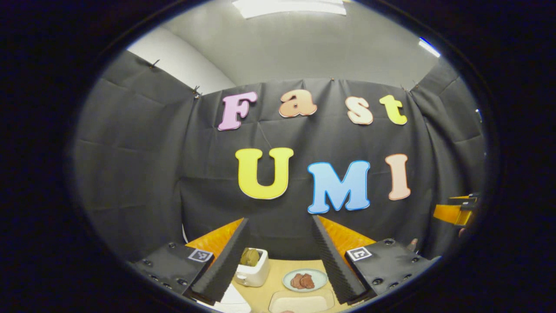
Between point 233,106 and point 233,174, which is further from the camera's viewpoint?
point 233,106

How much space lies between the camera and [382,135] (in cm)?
71.0

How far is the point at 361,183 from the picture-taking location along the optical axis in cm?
69.1

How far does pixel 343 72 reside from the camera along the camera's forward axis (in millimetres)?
1711

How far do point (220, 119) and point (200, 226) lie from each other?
0.932 meters

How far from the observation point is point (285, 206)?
76.6 centimetres

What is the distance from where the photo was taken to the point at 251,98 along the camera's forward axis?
94.9 centimetres

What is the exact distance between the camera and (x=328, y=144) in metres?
0.782

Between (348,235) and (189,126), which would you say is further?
(189,126)

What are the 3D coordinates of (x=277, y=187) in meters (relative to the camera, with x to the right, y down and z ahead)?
(-0.006, 0.191, 0.790)

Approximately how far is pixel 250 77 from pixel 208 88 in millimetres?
864

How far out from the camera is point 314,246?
68.4 cm

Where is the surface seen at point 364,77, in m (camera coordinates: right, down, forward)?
(1.495, -1.610, 1.686)

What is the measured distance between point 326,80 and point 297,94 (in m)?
0.300

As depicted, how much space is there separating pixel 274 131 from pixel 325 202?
22.99 inches

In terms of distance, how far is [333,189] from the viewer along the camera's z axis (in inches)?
28.56

